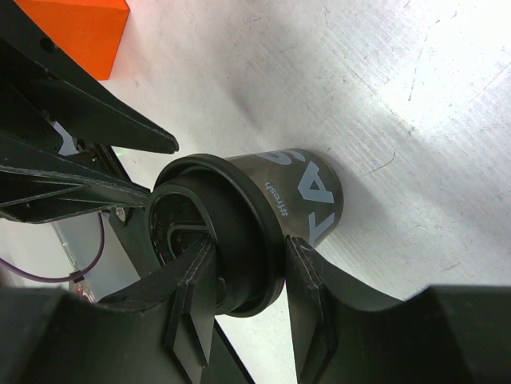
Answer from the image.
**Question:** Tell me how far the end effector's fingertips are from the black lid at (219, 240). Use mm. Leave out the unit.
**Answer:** 25

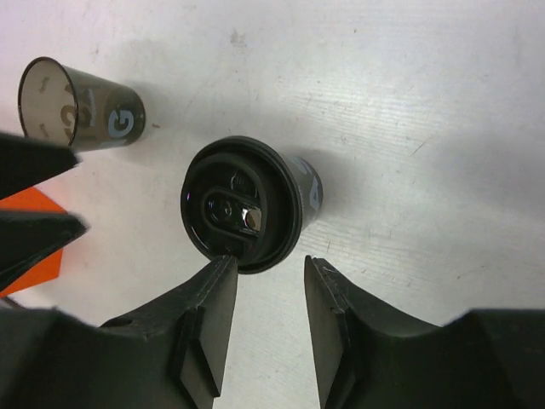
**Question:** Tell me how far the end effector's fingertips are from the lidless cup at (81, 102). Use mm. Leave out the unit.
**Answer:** 231

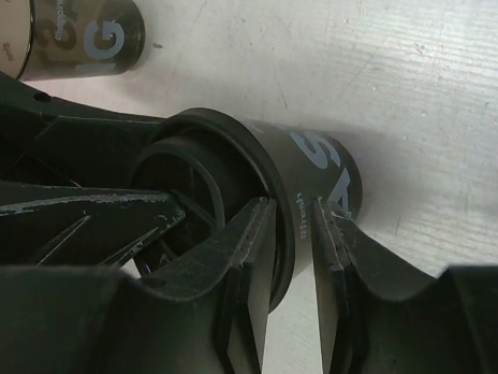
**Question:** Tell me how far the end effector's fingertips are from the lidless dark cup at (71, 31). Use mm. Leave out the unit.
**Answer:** 204

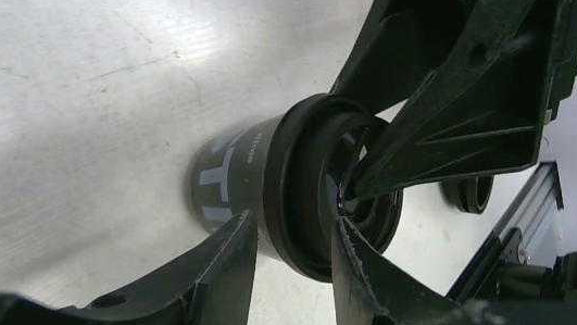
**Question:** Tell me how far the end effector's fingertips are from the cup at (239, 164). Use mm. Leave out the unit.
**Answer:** 65

